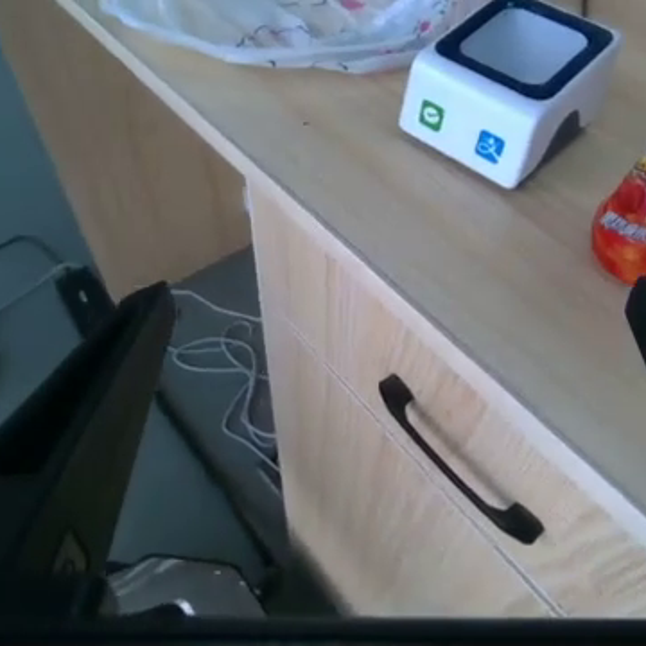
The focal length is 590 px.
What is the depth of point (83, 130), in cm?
117.6
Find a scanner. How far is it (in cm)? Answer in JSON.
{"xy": [510, 90], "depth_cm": 34.3}
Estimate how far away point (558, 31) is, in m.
0.37
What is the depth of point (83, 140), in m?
1.19
